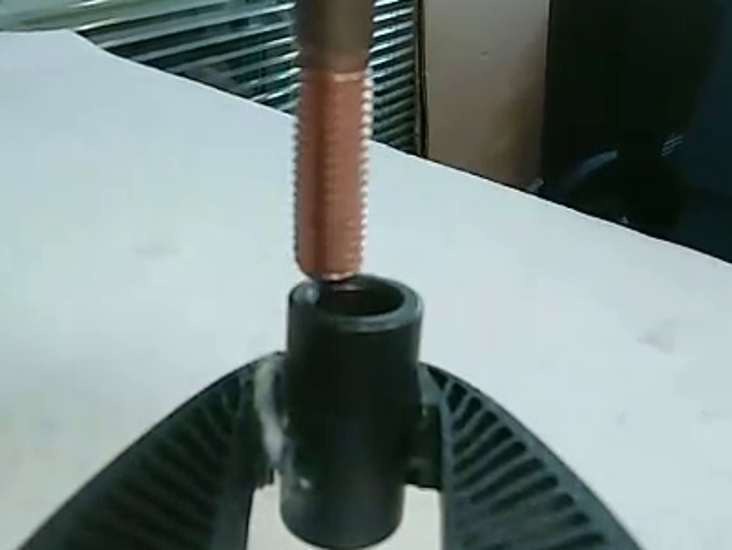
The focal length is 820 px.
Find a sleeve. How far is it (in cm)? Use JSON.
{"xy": [349, 417], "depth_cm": 11.7}
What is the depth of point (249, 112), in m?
0.61
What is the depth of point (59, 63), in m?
0.67
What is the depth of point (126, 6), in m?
0.86
